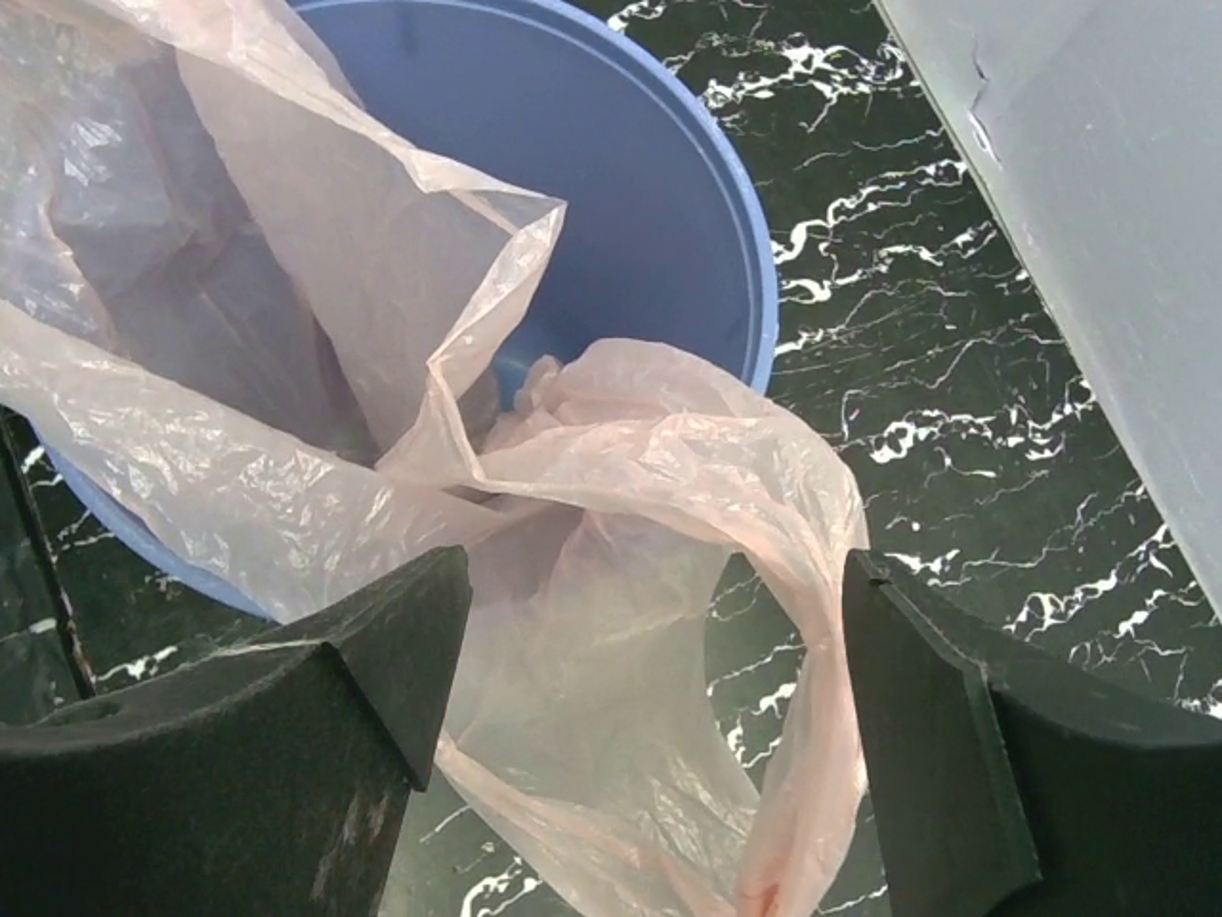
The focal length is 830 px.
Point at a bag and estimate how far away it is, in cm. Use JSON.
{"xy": [142, 163], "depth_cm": 26.9}
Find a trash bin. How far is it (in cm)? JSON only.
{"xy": [503, 81], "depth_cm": 34.2}
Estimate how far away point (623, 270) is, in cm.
39.5
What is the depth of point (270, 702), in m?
0.081
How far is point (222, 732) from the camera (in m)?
0.072
